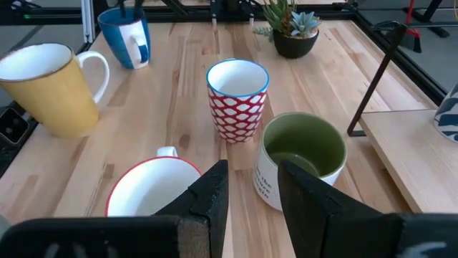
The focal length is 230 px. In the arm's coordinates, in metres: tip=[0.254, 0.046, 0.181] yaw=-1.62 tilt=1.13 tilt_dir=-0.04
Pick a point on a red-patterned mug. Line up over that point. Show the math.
Red-patterned mug: at (237, 77)
Where the gripper would land: below the image
Gap right in the image ≈ -0.006 m
Gap up in the image ≈ 0.235 m
Image right, in the arm's axes = (cos(yaw), sin(yaw)) = (cos(-1.62), sin(-1.62)) = (-0.049, -0.999)
Image up, in the arm's axes = (-sin(yaw), cos(yaw)) = (0.999, -0.049)
Move = gap right × image right + gap up × image up = -0.006 × (-0.049, -0.999) + 0.235 × (0.999, -0.049) = (0.235, -0.006) m
New position = tip + move = (0.254, 0.046) + (0.235, -0.006) = (0.489, 0.040) m
Distance to move = √(0.235² + (-0.006)²) = 0.235 m
Lined up before the move (within 0.02 m)? 0.235 ≥ 0.02, so no
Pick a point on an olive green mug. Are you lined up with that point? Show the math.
Olive green mug: at (303, 140)
Where the gripper would land: below the image
Gap right in the image ≈ 0.083 m
Gap up in the image ≈ 0.148 m
Image right, in the arm's axes = (cos(yaw), sin(yaw)) = (cos(-1.62), sin(-1.62)) = (-0.049, -0.999)
Image up, in the arm's axes = (-sin(yaw), cos(yaw)) = (0.999, -0.049)
Move = gap right × image right + gap up × image up = 0.083 × (-0.049, -0.999) + 0.148 × (0.999, -0.049) = (0.144, -0.090) m
New position = tip + move = (0.254, 0.046) + (0.144, -0.090) = (0.398, -0.044) m
Distance to move = √(0.144² + (-0.090)²) = 0.170 m
Lined up (within 0.02 m)? 0.170 ≥ 0.02, so no
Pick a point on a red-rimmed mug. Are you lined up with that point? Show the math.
Red-rimmed mug: at (153, 183)
Where the gripper would land: below the image
Gap right in the image ≈ -0.092 m
Gap up in the image ≈ 0.062 m
Image right, in the arm's axes = (cos(yaw), sin(yaw)) = (cos(-1.62), sin(-1.62)) = (-0.049, -0.999)
Image up, in the arm's axes = (-sin(yaw), cos(yaw)) = (0.999, -0.049)
Move = gap right × image right + gap up × image up = -0.092 × (-0.049, -0.999) + 0.062 × (0.999, -0.049) = (0.066, 0.089) m
New position = tip + move = (0.254, 0.046) + (0.066, 0.089) = (0.320, 0.135) m
Distance to move = √(0.066² + 0.089²) = 0.111 m
Lined up (within 0.02 m)? 0.111 ≥ 0.02, so no
